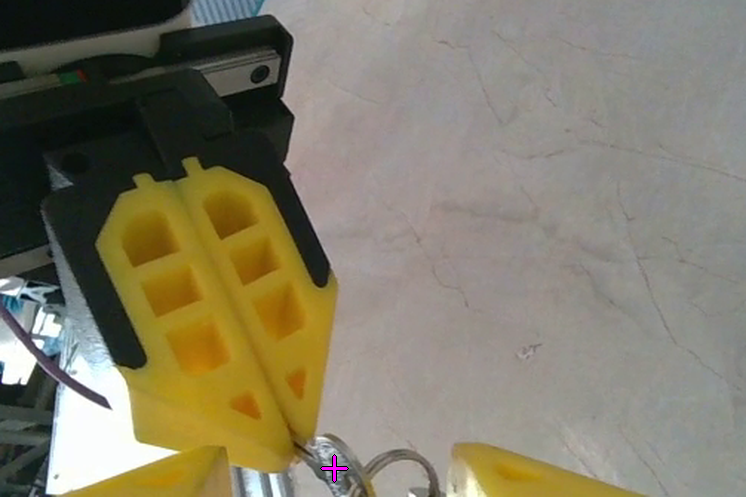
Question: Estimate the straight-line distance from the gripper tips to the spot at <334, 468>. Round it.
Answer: The spot at <334, 468> sits 0.01 metres from the gripper's fingertips.

